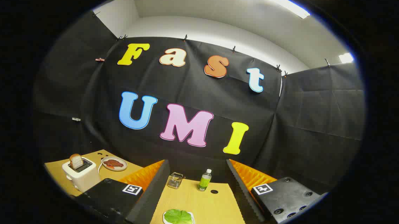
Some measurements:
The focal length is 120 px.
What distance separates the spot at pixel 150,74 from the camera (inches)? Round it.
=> 33 in.
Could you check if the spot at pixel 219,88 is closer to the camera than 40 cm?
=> No.
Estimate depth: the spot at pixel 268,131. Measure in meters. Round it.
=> 0.87 m.
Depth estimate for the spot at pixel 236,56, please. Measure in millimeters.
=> 923 mm.
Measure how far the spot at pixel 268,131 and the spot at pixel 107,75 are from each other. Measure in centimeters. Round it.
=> 164 cm.
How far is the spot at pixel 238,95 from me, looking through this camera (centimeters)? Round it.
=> 88 cm.
